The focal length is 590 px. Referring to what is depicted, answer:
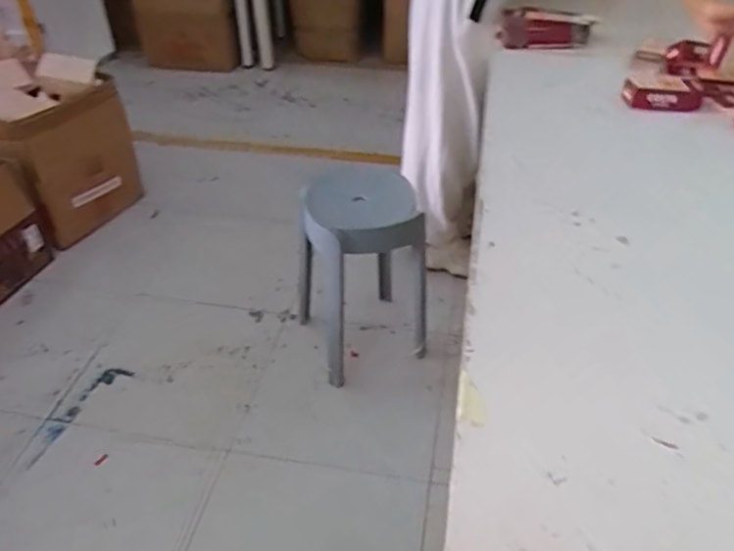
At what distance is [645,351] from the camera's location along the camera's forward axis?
58.5 centimetres

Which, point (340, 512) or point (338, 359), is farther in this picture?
point (338, 359)

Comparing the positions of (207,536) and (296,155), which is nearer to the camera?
(207,536)

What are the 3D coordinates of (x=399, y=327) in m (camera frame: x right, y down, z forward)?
(0.087, 0.141, 1.600)

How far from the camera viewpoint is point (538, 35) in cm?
119.7

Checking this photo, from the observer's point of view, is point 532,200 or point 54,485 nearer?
point 532,200

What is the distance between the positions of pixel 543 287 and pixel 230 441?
0.930 m

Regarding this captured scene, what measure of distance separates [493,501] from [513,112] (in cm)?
65.6

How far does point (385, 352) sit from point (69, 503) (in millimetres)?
785

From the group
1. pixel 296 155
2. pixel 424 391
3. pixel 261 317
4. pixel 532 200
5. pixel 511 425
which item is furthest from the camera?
pixel 296 155

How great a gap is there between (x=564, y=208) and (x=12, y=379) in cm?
141.7

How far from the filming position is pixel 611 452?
49.2 cm

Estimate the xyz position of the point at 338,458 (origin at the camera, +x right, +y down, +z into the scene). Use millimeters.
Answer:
(-62, 396, 1288)

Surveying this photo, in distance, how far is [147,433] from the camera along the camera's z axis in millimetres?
1375

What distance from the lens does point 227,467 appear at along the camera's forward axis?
51.49 inches

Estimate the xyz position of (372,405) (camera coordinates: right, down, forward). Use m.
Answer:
(0.014, 0.305, 1.395)

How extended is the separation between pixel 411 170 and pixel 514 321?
106.8 cm

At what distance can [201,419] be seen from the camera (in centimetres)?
139.7

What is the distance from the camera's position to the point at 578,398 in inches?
21.34

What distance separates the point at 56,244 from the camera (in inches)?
75.89

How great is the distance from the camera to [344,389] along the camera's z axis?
1450mm

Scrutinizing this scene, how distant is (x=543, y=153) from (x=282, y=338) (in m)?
0.942

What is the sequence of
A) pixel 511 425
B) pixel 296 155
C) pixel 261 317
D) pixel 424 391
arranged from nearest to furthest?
pixel 511 425, pixel 424 391, pixel 261 317, pixel 296 155
